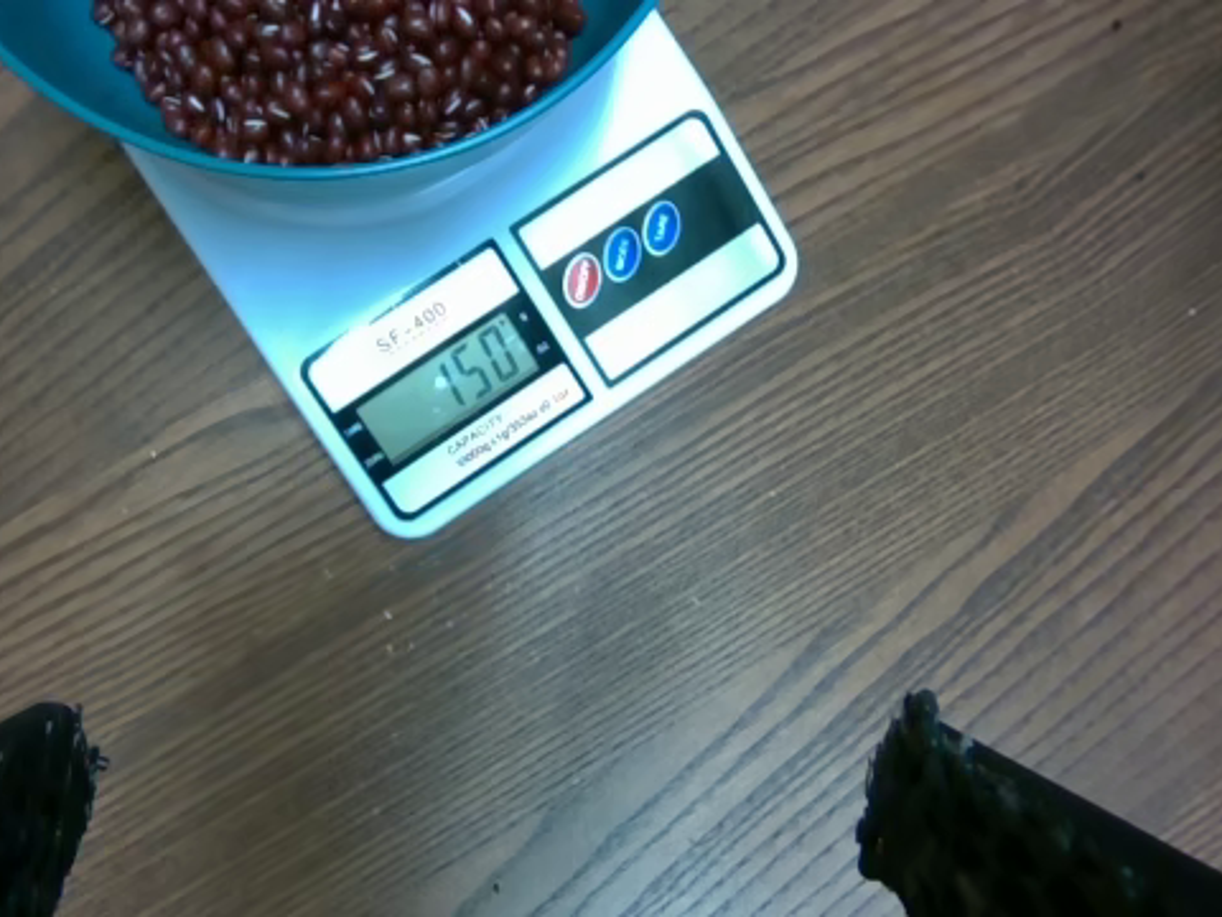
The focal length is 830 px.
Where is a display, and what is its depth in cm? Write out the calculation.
Position in the image: (482, 365)
Opposite edges: (375, 435), (522, 339)
Span in pixels = √((522 - 375)² + (435 - 339)²) = 176 px
True span ≈ 5.2 cm
Depth = focal length × true span / span in pixels = 830 × 5.2 / 176 = 24.5 cm
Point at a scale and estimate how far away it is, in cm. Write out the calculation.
Position in the image: (467, 309)
Opposite edges: (264, 351), (693, 68)
Span in pixels = √((693 - 264)² + (351 - 68)²) = 514 px
True span ≈ 15.2 cm
Depth = focal length × true span / span in pixels = 830 × 15.2 / 514 = 24.5 cm
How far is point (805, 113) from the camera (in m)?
0.271
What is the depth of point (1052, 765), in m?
0.277
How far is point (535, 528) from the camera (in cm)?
26.5
